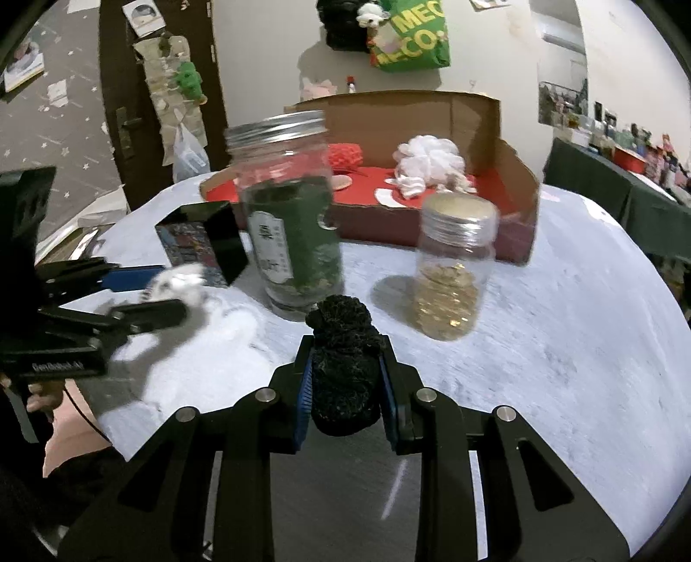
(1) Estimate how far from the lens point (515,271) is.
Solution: Estimated at 0.188 meters.
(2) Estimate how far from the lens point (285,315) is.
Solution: Estimated at 0.176 meters.
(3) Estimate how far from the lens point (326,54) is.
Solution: Estimated at 0.987 meters.
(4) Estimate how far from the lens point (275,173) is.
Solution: Estimated at 0.121 meters.
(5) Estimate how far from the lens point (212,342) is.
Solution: Estimated at 0.165 meters.
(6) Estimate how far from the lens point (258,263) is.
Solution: Estimated at 0.160 meters.
